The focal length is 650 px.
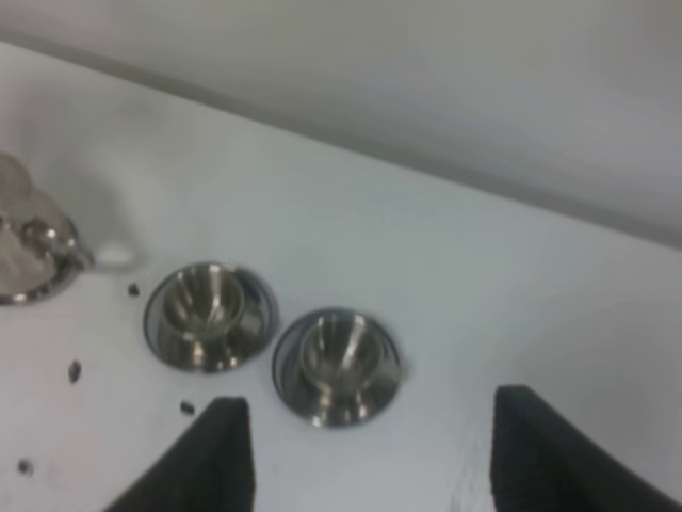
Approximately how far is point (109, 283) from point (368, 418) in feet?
0.745

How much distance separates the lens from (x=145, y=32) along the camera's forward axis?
62.3cm

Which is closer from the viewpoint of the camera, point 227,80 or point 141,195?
point 141,195

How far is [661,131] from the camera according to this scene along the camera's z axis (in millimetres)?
532

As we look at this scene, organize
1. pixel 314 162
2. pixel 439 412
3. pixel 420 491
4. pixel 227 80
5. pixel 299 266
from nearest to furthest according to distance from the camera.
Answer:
pixel 420 491, pixel 439 412, pixel 299 266, pixel 314 162, pixel 227 80

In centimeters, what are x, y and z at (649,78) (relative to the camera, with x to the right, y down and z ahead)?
(23.2, -13.5, 49.7)

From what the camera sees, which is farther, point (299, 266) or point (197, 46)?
point (197, 46)

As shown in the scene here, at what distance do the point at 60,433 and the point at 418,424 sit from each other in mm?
248

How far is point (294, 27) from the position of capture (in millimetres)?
564

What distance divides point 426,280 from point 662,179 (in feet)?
0.756

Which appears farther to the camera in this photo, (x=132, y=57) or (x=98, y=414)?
(x=132, y=57)

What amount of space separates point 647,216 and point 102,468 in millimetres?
511

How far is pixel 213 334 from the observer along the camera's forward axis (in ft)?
1.509

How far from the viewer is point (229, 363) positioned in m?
0.477

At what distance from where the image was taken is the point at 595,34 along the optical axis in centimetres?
48.2

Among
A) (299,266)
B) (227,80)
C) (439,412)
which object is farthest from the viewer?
(227,80)

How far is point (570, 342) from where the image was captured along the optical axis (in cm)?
50.6

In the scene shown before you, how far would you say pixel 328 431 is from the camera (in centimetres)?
45.9

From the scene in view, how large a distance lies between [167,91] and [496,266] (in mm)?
374

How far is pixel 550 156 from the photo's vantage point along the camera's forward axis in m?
0.589

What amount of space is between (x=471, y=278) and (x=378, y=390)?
12.9cm

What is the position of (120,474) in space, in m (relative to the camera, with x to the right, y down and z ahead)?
(-0.148, 0.145, 0.437)

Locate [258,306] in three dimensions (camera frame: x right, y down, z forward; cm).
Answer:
(-6.5, 3.8, 49.5)
